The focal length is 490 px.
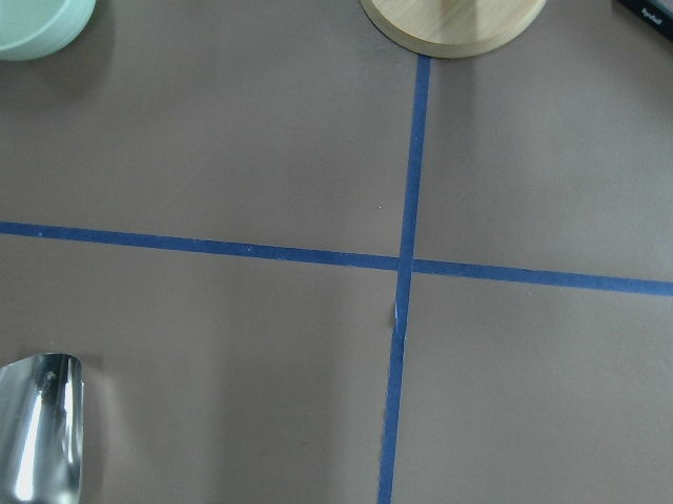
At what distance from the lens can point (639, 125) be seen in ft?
1.15

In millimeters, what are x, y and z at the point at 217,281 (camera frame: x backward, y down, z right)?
(-372, 24, -92)

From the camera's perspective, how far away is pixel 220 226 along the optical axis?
0.37 m

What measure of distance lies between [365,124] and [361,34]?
0.07m

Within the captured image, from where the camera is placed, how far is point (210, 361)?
1.211ft

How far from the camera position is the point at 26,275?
1.263 feet

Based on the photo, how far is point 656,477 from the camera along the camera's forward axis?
33.8 centimetres

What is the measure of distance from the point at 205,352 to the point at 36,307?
142 millimetres

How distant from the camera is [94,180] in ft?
1.26

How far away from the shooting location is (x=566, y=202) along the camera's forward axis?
352mm

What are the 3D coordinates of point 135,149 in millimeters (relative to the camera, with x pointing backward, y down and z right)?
(-382, -79, -159)

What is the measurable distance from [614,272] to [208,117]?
32.3cm

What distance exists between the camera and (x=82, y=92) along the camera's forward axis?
1.272ft

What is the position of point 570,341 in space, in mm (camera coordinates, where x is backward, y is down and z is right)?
(-347, 65, 166)

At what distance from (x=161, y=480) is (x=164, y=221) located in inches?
7.79

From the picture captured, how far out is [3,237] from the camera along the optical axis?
1.273 ft

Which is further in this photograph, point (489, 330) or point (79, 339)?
point (79, 339)

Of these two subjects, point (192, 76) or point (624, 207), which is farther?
point (192, 76)

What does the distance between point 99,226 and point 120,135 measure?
7.3 centimetres

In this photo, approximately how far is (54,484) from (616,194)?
0.47 meters
